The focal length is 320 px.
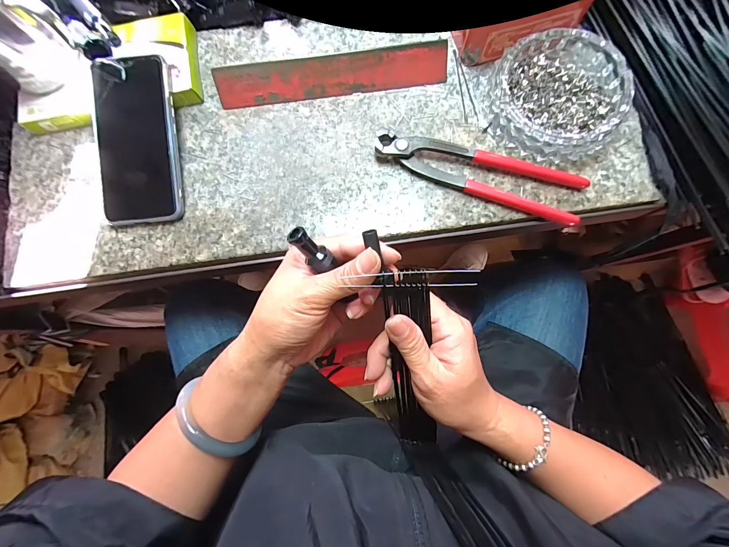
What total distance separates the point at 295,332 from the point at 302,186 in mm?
165

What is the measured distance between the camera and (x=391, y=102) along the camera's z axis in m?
0.323

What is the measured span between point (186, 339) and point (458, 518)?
14.78 inches

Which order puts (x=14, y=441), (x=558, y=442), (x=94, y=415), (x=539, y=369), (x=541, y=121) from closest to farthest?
1. (x=558, y=442)
2. (x=541, y=121)
3. (x=539, y=369)
4. (x=14, y=441)
5. (x=94, y=415)

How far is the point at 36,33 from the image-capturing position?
0.937 ft

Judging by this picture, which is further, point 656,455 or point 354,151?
point 656,455

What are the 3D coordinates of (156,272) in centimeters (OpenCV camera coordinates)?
(-20.5, -0.1, 31.2)

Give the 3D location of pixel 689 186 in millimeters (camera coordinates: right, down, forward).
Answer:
(298, -80, 290)

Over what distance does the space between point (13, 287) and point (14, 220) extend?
67 mm

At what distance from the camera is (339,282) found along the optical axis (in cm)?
20.1

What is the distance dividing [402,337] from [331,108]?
247mm

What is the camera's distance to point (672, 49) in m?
0.294

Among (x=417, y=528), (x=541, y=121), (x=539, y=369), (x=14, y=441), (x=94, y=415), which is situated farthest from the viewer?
(x=94, y=415)

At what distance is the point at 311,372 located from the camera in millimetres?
446

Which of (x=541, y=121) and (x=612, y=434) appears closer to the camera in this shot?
(x=541, y=121)

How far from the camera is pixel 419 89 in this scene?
32.4 centimetres

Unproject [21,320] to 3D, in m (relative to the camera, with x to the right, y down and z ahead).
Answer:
(-0.609, 0.083, 0.560)

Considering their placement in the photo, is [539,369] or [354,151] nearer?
[354,151]

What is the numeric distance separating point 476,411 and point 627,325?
1.019m

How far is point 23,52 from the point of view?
287 mm

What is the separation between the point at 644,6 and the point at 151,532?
603 millimetres

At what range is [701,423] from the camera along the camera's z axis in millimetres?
935

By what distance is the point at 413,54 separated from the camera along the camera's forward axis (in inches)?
12.08
